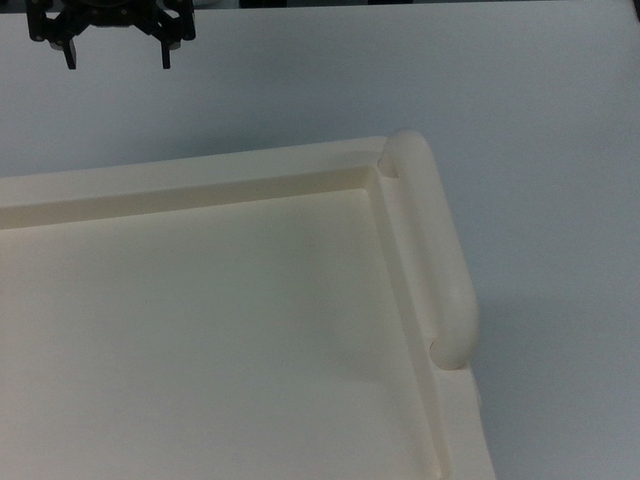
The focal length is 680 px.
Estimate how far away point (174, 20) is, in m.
0.65
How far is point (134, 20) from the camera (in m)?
0.61
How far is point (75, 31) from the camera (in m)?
0.62
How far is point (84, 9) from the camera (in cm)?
59.9
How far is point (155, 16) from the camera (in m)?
0.63
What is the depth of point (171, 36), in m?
0.64
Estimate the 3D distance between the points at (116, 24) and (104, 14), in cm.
1.6
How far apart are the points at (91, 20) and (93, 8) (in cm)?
1.7
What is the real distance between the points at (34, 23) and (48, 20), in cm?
2.3
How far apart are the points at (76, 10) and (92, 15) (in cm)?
1.7
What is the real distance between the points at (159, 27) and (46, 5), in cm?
10.1
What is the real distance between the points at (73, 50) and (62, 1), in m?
0.08
